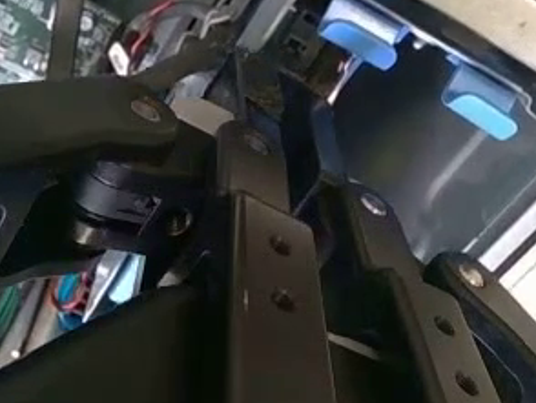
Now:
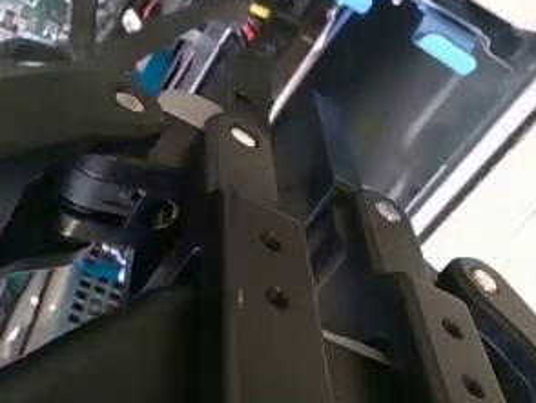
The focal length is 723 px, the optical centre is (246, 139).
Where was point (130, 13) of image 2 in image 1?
[117, 47]
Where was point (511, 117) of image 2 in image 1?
out of view
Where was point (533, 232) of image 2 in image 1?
out of view
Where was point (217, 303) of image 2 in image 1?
on the gripper
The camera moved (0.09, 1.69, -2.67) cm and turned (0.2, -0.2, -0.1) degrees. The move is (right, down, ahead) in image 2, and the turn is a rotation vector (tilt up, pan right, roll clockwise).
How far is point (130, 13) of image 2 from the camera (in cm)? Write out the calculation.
Match in image 1: (117, 47)
Lens distortion: small
With the camera's turn undone = (117, 47) rotated by (-0.2, 0.2, 0.1) degrees = (120, 49)
Parallax in y = 49 - 13 = 36 px
Pixels from centre = 49 - 139 = -90 px
Depth = (focal length × move down - pixels from centre × move ahead) / parallax = (723 × 1.69 - (-90) × (-2.67)) / 36 = (1221.87 - 240.3) / 36 = 981.57 / 36 = 27.3 cm
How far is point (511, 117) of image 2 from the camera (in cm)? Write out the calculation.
Match in image 1: out of view, so can't triangulate
Depth by eye ≈ 18.1 cm
